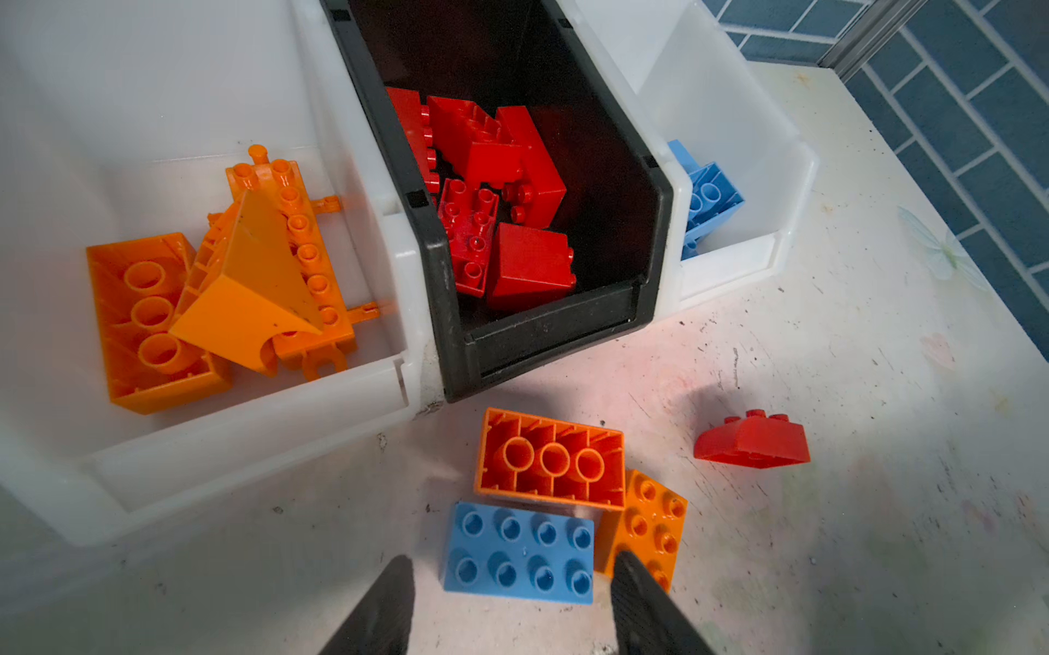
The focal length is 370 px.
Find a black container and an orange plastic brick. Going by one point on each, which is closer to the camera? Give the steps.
Black container: at (497, 53), depth ≈ 21.5 cm
Orange plastic brick: at (548, 460), depth ≈ 16.0 cm
Compare the depths: 16.0 < 21.5
Closer: orange plastic brick
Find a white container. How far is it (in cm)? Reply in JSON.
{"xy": [143, 89], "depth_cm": 16.2}
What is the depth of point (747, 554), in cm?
20.3
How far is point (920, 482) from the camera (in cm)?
25.8
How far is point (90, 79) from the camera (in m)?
0.15
